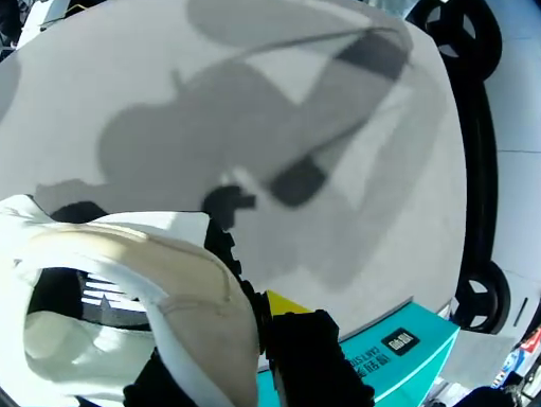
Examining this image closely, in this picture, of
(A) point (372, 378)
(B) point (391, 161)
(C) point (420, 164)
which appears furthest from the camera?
(C) point (420, 164)

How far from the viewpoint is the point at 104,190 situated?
20.1 centimetres

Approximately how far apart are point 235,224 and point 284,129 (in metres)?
0.126

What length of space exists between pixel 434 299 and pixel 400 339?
241mm

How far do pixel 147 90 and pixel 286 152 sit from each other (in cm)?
18.2

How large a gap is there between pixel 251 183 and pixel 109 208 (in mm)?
168

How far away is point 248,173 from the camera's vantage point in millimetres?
251

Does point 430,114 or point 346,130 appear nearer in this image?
point 346,130

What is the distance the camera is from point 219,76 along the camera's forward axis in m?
0.230

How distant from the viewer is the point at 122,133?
202 mm

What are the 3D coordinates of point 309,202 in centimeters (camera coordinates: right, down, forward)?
(4.9, -0.1, 27.9)

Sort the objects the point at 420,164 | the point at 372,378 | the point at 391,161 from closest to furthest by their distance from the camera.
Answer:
the point at 372,378 < the point at 391,161 < the point at 420,164

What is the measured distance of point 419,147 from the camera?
343mm

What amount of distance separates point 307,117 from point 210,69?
0.440ft

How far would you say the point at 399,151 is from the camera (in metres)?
0.324

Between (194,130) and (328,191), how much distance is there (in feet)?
0.593

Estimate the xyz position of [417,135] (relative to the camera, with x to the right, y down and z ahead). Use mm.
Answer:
(276, -129, 339)

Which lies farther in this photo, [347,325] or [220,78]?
[347,325]

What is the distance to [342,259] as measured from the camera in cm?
30.3

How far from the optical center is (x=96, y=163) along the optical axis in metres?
0.196

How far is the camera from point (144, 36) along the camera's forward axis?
19.2 centimetres

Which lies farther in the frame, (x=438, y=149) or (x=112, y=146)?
(x=438, y=149)

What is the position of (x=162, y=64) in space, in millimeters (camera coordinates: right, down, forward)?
(-125, -168, 206)
